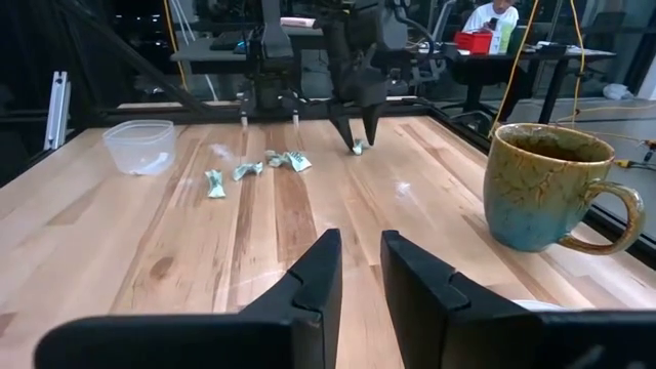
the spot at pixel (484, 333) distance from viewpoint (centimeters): 4.8
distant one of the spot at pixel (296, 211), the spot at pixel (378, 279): spot at pixel (296, 211)
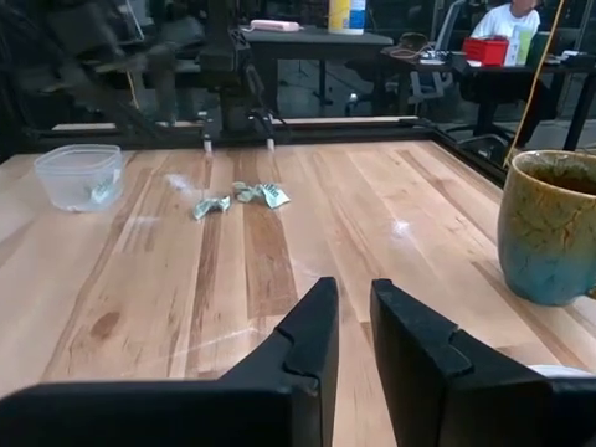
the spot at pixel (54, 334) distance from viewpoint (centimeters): 31.2
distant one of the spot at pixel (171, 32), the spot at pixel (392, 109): spot at pixel (392, 109)
